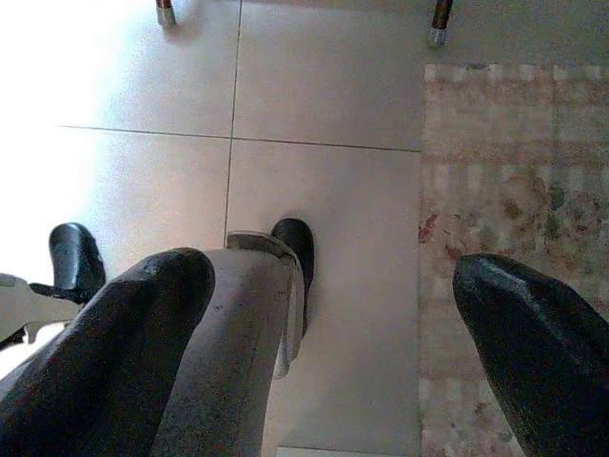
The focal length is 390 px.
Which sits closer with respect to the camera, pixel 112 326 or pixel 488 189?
pixel 112 326

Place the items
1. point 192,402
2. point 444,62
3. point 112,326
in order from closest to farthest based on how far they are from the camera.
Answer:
1. point 112,326
2. point 192,402
3. point 444,62

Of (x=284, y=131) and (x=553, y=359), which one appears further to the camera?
(x=284, y=131)

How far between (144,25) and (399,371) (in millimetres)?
680

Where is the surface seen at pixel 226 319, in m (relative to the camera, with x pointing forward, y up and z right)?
(0.135, -0.033, -0.027)

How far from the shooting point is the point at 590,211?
0.60 metres

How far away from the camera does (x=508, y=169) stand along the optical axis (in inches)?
23.89

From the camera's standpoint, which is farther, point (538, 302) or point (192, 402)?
point (192, 402)

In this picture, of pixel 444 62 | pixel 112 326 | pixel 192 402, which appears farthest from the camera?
pixel 444 62

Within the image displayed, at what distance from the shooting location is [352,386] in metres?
0.61

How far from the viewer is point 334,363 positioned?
612 mm

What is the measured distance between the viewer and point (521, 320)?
74 mm

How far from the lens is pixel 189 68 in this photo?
1.979 feet

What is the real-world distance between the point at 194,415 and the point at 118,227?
579mm

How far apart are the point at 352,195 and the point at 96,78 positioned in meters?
0.44

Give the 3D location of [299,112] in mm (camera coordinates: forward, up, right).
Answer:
(602, 173, -9)

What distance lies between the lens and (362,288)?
2.005 feet

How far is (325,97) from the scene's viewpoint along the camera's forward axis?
60.1cm

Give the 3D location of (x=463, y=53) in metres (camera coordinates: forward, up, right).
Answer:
(0.603, 0.267, 0.250)

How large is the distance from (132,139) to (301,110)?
26.9 centimetres

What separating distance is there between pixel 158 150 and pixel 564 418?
0.62 meters

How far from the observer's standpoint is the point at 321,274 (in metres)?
0.61

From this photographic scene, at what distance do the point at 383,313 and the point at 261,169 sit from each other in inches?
11.76
